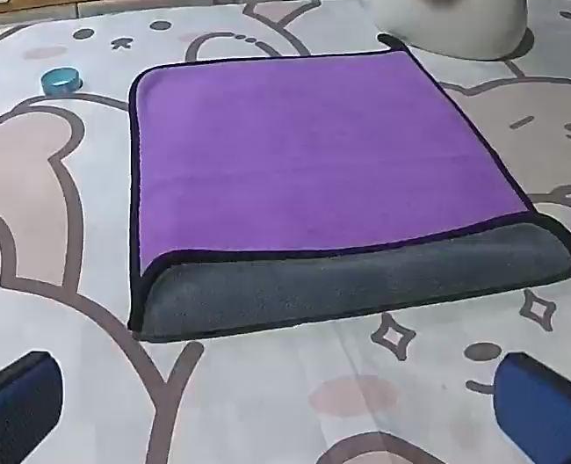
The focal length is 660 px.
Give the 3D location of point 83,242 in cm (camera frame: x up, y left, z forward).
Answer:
(-0.8, 14.1, 44.5)

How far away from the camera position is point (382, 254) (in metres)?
0.43

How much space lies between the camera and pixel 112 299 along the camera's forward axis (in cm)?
40.6

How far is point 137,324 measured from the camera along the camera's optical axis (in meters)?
0.38

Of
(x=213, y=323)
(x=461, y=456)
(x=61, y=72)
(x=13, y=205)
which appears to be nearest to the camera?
(x=461, y=456)

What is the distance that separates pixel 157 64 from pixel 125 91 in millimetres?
56

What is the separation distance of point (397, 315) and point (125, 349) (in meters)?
0.17

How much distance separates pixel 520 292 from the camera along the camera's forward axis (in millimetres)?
423

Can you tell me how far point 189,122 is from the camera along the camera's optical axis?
554 millimetres

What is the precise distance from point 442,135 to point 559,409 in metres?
0.46

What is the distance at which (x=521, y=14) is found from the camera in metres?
0.66

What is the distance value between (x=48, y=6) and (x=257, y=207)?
1.95 meters

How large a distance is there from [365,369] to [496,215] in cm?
17.7

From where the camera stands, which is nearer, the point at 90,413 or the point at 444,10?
the point at 90,413

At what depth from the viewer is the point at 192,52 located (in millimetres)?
663

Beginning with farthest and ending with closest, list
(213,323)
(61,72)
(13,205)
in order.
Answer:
(61,72), (13,205), (213,323)

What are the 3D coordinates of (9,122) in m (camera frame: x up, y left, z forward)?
(0.098, 0.252, 0.556)

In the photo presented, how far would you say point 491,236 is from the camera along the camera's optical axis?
438mm

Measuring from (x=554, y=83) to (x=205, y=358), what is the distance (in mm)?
488

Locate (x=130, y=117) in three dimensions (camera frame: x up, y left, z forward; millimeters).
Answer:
(100, 137, 562)

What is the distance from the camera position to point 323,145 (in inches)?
20.98

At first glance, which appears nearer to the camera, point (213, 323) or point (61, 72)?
point (213, 323)

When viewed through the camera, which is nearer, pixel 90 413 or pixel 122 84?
pixel 90 413
